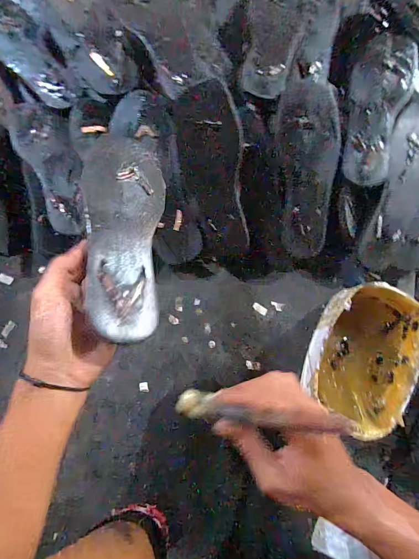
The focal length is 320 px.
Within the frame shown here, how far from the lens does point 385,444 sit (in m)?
0.487

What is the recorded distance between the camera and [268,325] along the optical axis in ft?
1.713

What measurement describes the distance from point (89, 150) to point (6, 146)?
13.9cm

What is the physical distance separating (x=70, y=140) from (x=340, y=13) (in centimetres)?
48.1

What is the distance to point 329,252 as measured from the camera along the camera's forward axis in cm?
50.9

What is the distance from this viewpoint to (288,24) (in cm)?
51.0

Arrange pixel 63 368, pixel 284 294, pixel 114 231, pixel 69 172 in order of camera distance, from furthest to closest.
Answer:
pixel 284 294 > pixel 69 172 > pixel 114 231 > pixel 63 368

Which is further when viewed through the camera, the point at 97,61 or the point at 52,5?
the point at 52,5

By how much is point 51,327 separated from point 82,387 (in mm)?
59

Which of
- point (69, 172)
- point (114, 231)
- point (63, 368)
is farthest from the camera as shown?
point (69, 172)

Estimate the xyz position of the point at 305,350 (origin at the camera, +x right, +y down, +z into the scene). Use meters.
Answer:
(0.149, 0.109, 0.503)

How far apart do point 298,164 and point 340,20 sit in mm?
269

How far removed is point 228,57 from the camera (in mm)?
476

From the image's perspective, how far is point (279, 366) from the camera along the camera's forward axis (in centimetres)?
50.7

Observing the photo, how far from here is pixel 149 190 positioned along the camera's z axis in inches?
13.84

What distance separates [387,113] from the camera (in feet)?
1.545

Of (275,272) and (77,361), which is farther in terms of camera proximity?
(275,272)

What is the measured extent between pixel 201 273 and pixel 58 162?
0.873ft

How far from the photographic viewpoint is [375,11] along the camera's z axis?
0.527 meters

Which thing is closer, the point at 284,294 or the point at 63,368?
the point at 63,368

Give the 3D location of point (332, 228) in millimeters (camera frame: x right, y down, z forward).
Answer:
(191, -78, 502)

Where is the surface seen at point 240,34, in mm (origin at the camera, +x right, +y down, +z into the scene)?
(47, -372, 493)

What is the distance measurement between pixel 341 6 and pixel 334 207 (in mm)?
346
